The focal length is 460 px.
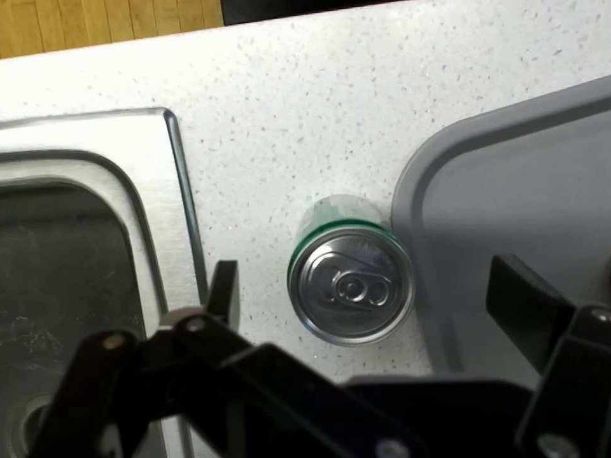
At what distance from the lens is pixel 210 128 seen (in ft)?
0.955

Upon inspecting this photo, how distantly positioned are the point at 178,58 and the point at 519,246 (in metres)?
0.242

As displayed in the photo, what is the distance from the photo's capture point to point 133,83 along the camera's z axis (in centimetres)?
28.7

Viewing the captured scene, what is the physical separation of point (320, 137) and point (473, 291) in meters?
0.138

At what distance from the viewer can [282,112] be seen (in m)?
0.288

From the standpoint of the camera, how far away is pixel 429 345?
0.969 feet

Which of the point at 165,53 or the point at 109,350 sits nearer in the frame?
the point at 109,350

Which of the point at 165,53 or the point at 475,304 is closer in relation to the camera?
the point at 165,53

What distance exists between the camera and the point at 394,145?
0.290 metres

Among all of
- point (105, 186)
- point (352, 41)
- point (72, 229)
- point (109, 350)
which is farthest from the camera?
point (72, 229)

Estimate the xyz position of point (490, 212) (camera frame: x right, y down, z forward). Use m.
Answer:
(0.114, -0.011, 0.294)

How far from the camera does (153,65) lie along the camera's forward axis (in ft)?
0.935

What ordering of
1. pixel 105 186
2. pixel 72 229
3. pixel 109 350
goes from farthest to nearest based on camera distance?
pixel 72 229 → pixel 105 186 → pixel 109 350

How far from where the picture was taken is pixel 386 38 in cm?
27.8

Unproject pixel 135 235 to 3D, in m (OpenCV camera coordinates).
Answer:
(-0.114, 0.004, 0.307)

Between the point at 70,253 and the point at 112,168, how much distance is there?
0.190m

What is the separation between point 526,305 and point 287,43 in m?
0.207

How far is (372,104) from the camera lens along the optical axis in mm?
286

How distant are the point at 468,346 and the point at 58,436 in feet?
0.917

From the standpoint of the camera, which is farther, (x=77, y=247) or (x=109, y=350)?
(x=77, y=247)

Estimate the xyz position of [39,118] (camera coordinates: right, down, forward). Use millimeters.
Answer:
(-174, -72, 293)

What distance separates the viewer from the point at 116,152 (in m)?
0.292

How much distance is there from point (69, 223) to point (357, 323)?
34.0 centimetres
